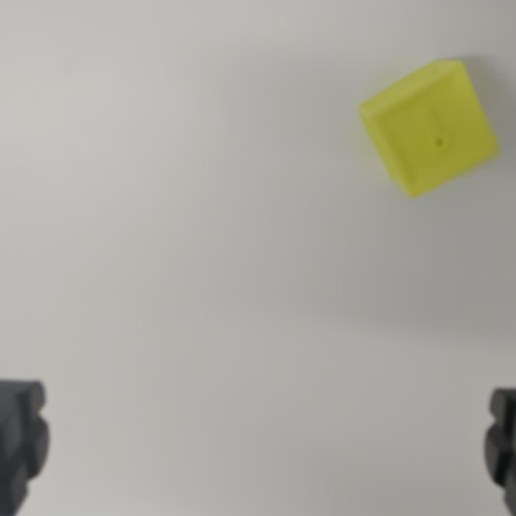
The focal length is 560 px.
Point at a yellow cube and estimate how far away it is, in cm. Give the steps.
Location: (427, 126)
Edges: (405, 78), (455, 176)
Apparent size = √((455 − 405)² + (176 − 78)²) = 110 px
Real size ≈ 6.6 cm
Depth = focal length × real size ÷ apparent size = 560 × 6.6 ÷ 110 = 33.6 cm
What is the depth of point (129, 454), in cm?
43.0
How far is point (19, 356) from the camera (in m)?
0.405
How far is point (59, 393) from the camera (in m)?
0.413
